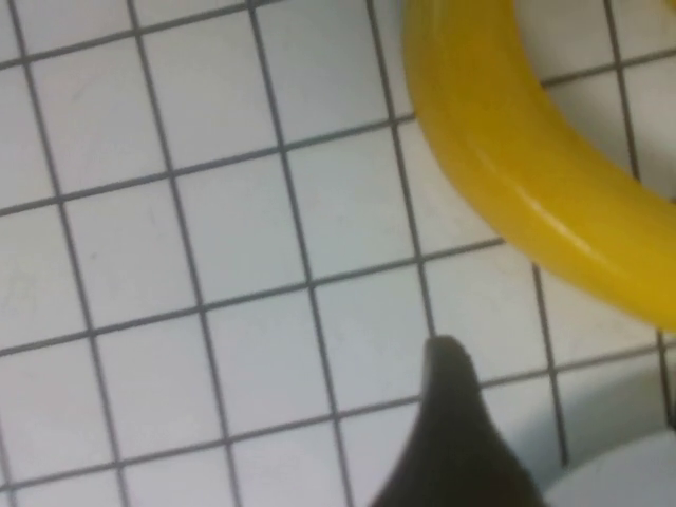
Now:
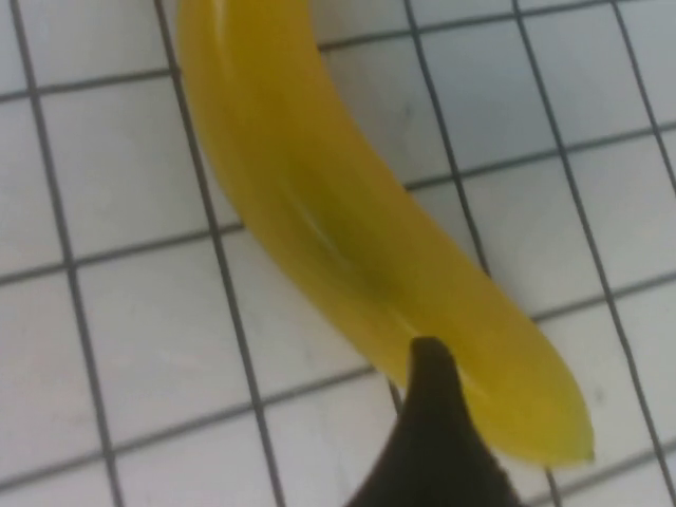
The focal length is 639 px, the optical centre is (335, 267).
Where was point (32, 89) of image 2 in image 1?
out of view
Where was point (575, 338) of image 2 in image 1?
out of view
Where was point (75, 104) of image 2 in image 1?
out of view
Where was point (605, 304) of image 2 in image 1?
out of view
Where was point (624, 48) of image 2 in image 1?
out of view
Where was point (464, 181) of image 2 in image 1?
out of view
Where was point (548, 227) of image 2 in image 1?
out of view
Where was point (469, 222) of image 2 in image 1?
out of view
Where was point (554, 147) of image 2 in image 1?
out of view
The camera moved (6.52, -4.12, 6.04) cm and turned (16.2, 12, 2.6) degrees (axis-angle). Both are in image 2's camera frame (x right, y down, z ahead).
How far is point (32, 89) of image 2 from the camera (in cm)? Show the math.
In image 1: out of view, so can't triangulate
Depth ~ 18.7 cm
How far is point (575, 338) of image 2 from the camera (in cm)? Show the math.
In image 1: out of view, so can't triangulate
Depth ~ 20.9 cm
